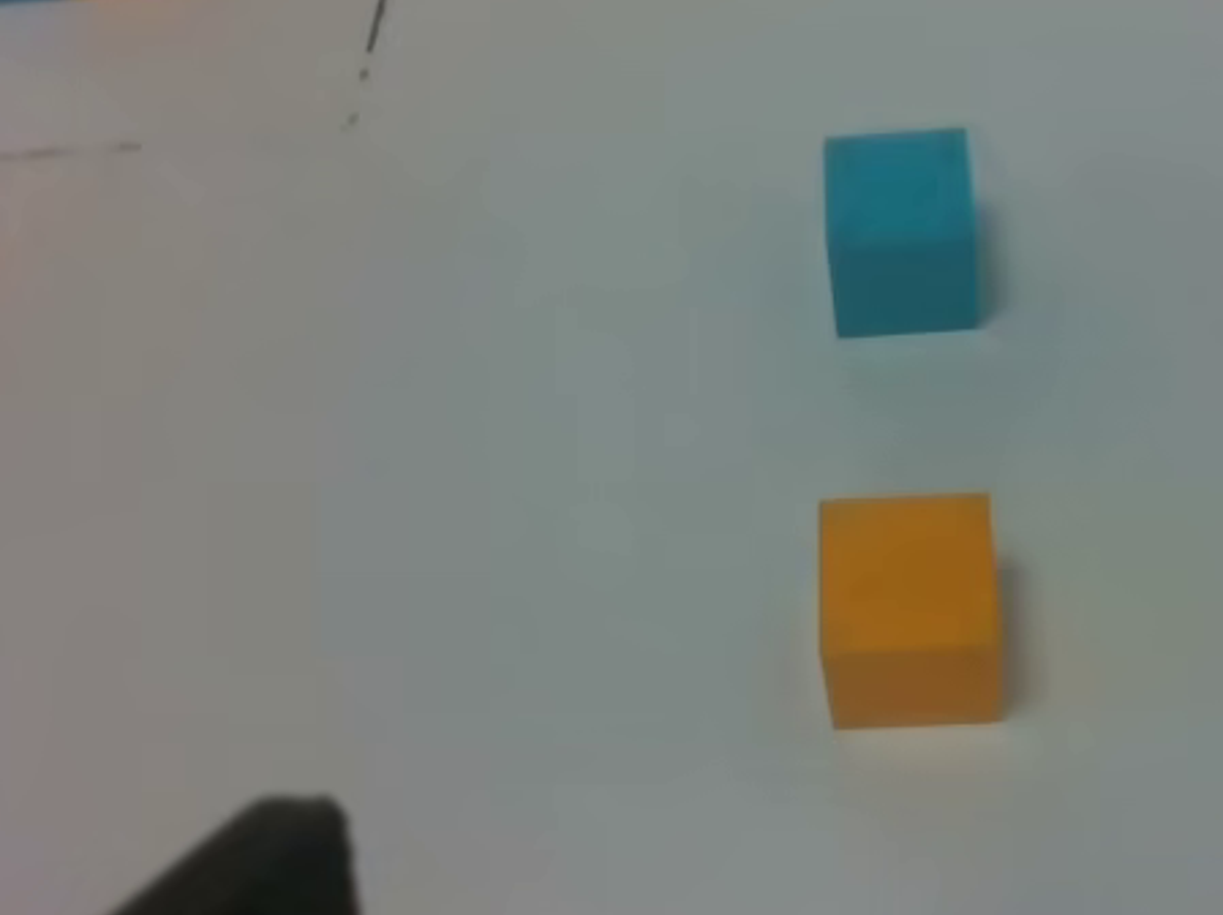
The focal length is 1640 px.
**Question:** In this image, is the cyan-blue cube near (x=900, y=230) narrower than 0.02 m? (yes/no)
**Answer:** No.

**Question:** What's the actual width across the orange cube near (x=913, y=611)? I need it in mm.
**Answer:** About 39 mm across.

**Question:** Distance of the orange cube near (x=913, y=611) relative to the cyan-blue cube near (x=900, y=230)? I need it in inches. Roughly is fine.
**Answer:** That's roughly 5 in.

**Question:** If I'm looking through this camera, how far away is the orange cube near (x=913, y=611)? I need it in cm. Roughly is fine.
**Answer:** Depth: 36 cm.

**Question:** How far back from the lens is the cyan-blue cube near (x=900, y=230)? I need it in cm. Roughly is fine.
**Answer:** I'd say 43 cm.

